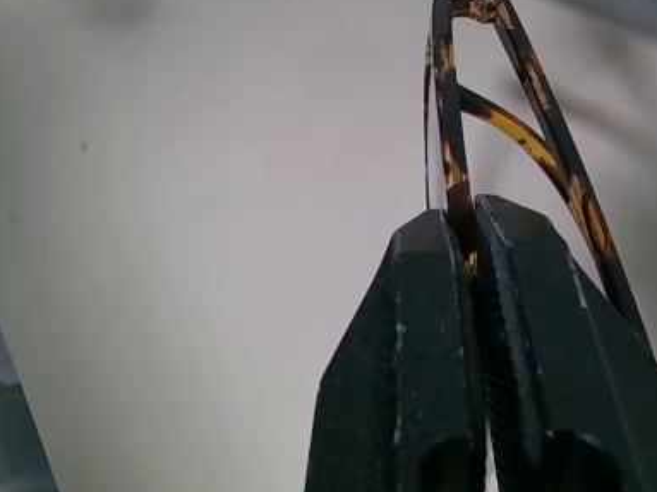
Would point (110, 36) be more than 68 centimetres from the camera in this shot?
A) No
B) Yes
A
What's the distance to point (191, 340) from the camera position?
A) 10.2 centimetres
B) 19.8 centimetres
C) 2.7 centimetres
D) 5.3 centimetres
B
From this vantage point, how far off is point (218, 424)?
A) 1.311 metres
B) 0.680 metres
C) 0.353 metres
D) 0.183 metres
D
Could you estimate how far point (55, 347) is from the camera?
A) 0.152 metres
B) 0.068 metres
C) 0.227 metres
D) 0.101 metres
C
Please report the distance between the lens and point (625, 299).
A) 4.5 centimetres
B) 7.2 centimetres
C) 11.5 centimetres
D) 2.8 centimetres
C
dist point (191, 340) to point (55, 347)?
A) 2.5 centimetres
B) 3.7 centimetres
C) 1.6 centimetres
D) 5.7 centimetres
D
